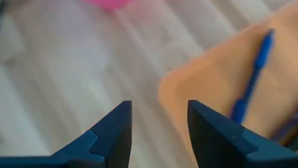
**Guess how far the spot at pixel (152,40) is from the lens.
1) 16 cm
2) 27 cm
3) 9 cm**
2) 27 cm

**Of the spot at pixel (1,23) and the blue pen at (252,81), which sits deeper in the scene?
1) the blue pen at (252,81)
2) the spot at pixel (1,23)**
2) the spot at pixel (1,23)

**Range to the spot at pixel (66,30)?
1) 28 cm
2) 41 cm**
1) 28 cm

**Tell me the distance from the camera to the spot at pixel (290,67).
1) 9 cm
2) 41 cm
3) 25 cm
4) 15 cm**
3) 25 cm

